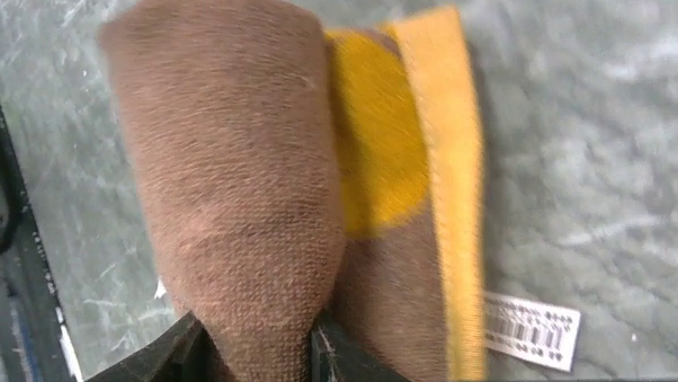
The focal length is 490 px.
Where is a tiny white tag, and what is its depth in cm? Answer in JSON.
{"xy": [532, 329], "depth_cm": 12.7}
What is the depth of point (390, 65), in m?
0.130
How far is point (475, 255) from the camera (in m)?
0.124
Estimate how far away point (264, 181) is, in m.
0.117
